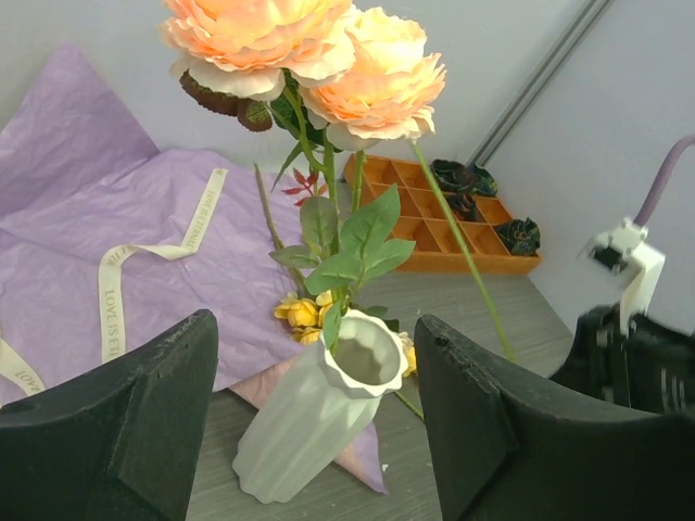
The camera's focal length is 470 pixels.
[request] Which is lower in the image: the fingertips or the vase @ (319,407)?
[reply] the vase @ (319,407)
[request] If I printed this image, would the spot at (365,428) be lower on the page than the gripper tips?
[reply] yes
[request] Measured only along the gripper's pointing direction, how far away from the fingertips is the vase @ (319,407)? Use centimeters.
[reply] 6 cm
